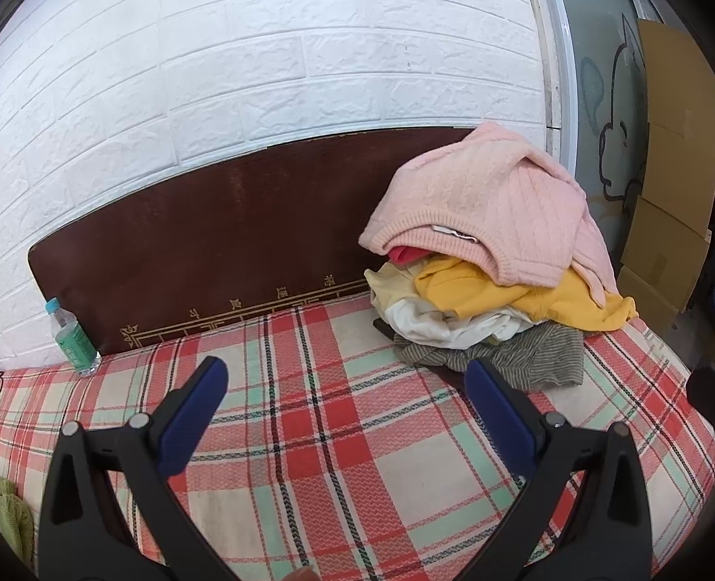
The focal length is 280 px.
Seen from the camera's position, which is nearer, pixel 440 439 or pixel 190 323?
pixel 440 439

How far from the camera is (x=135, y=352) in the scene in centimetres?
37.9

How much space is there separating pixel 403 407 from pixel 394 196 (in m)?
0.234

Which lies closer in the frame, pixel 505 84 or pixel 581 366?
pixel 581 366

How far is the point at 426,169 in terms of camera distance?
30.8cm

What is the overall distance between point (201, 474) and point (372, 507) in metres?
0.184

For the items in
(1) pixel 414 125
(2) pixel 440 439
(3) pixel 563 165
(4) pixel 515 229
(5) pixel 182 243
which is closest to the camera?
(2) pixel 440 439

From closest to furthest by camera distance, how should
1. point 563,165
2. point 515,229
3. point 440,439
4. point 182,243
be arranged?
point 440,439
point 515,229
point 182,243
point 563,165

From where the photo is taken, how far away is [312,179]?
1.195 ft

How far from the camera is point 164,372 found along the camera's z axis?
340 mm

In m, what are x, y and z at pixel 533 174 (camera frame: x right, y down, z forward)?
(0.251, -0.160, 0.322)

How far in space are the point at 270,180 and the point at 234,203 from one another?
5.8cm

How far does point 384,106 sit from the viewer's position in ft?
1.187

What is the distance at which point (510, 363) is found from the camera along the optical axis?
0.291m

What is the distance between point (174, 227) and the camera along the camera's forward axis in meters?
0.333

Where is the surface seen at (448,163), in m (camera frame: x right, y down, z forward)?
(0.109, -0.149, 0.301)

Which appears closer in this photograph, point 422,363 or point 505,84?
point 422,363

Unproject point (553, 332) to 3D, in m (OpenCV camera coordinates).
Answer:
(0.240, 0.053, 0.287)

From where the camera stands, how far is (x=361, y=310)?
16.37 inches

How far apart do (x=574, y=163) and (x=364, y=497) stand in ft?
2.452

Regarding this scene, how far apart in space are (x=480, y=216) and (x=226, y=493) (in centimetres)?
40.1

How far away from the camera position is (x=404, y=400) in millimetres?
294

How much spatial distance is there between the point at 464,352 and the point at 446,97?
15.53 inches
